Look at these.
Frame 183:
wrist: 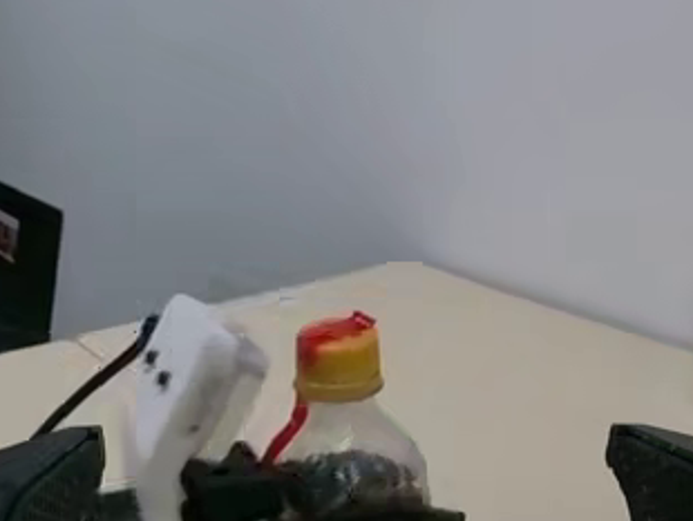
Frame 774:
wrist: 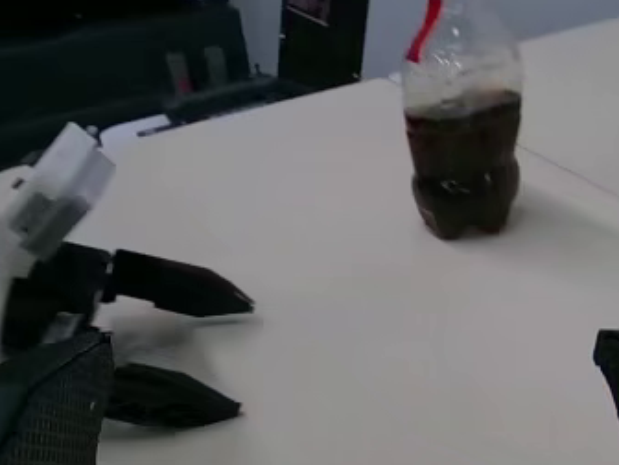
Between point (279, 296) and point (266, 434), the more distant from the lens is point (279, 296).
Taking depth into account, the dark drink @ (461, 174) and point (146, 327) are 19.6 centimeters apart.
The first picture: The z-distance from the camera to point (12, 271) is 93.8 centimeters.
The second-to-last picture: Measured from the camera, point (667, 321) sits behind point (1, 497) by 68.7 centimeters.
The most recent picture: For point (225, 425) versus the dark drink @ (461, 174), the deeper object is the dark drink @ (461, 174).
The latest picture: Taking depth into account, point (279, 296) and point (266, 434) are 11.2 centimeters apart.
